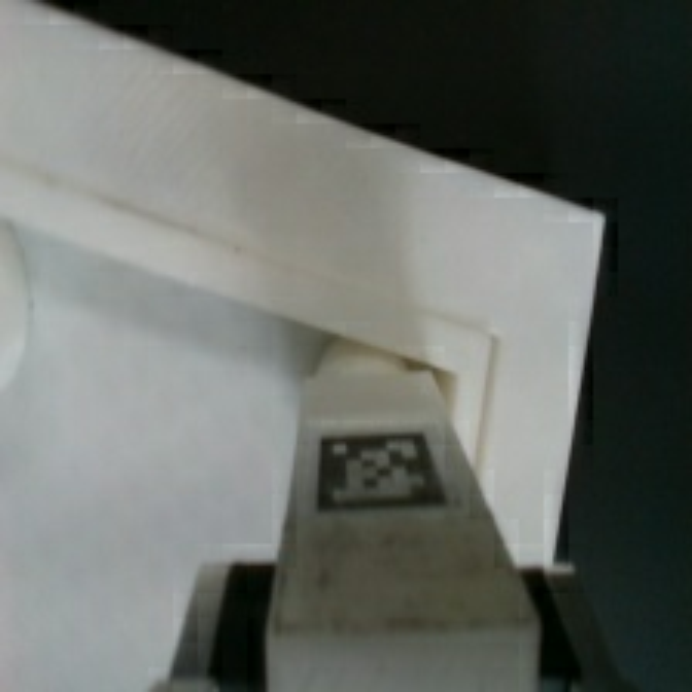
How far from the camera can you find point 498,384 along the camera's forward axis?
120 mm

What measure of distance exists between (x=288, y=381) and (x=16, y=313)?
7.7cm

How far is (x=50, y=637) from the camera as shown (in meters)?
0.155

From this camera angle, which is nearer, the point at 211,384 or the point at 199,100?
the point at 199,100

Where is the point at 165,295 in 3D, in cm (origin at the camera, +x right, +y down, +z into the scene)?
(-5.4, -0.7, 14.3)

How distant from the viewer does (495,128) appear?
0.138m

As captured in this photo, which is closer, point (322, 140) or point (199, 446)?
point (322, 140)

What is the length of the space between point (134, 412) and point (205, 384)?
22 mm

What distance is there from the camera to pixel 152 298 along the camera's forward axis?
14.3cm

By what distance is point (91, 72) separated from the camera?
0.363 ft

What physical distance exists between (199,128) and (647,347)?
130mm

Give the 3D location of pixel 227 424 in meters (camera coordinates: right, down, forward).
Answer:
(-0.037, 0.014, 0.147)

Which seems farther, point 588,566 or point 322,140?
point 588,566

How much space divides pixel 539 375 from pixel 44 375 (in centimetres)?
13.9

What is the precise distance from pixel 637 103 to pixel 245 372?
120 mm

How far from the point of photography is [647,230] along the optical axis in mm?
141

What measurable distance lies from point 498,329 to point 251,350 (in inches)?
2.78

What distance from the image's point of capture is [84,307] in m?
0.143

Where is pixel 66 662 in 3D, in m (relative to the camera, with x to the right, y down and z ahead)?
(-0.091, 0.058, 0.156)

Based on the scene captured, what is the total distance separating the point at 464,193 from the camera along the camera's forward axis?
114 millimetres

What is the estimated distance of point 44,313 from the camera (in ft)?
0.469
